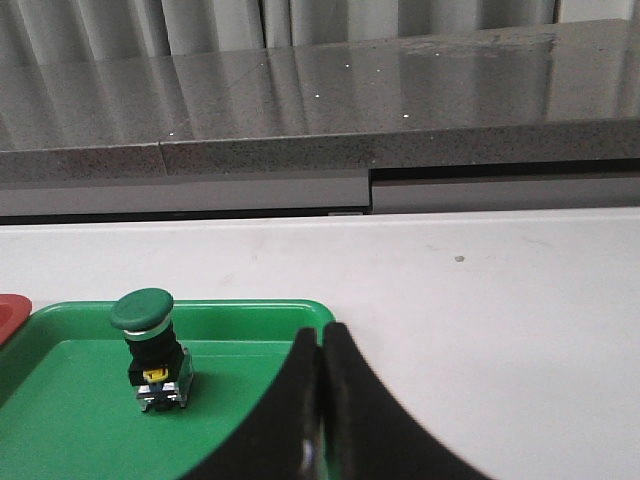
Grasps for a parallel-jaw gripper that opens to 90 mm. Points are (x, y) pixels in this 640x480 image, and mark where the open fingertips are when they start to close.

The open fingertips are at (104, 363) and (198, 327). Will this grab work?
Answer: Yes

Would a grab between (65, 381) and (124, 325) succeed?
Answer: No

